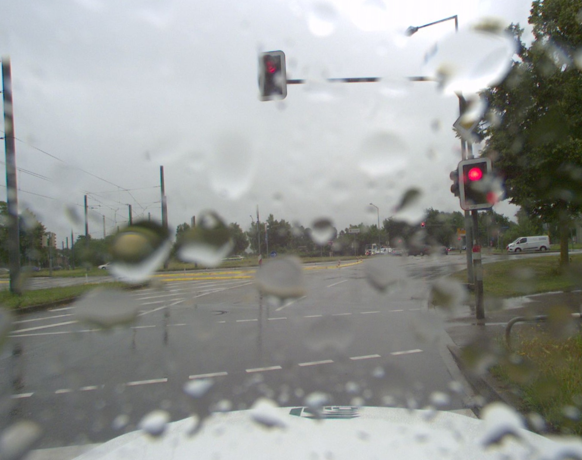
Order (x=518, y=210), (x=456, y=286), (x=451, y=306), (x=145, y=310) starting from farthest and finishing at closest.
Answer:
(x=518, y=210) > (x=456, y=286) > (x=145, y=310) > (x=451, y=306)

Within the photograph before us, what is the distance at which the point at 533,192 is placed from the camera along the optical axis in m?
21.6

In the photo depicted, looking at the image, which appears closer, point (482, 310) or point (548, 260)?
point (482, 310)

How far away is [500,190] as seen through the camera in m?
17.6

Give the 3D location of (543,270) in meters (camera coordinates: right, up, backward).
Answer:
(12.24, -1.93, -19.32)

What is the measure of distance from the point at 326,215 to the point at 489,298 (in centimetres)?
3533

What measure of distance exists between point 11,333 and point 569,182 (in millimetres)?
18454

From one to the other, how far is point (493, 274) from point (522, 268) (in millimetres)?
3819

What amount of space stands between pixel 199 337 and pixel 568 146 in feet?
43.9

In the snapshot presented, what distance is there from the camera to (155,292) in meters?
16.0

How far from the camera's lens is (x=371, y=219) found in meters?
45.0

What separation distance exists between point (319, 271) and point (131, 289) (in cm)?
1173

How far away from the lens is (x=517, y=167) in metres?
16.8

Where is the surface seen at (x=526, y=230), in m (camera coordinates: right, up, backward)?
(37.34, -0.10, -63.46)

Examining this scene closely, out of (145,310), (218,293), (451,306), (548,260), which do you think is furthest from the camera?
(548,260)

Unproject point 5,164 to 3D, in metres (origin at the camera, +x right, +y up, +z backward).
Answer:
(-9.76, 2.20, -15.27)

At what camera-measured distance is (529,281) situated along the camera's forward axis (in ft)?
48.1

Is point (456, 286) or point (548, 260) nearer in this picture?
point (456, 286)

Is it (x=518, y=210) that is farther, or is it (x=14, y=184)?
(x=518, y=210)

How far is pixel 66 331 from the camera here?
27.5 feet

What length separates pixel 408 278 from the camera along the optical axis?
60.2 feet

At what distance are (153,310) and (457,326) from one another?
24.8 ft

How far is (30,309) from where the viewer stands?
11.4 metres
